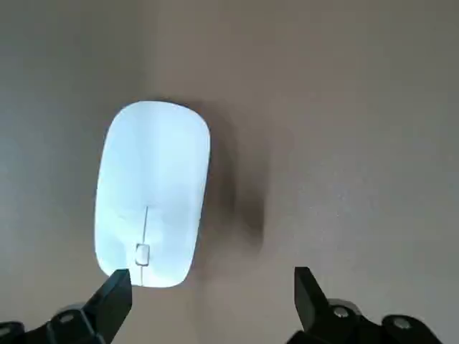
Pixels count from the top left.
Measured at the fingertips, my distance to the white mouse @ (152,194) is 55 millimetres.
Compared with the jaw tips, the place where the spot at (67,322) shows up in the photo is lower.
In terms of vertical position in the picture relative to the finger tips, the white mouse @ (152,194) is further up.
